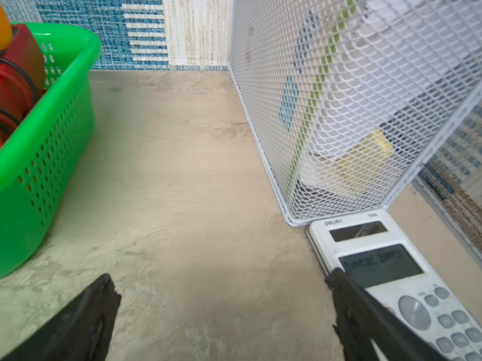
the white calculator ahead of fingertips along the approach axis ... 75 mm.
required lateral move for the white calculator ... Right.
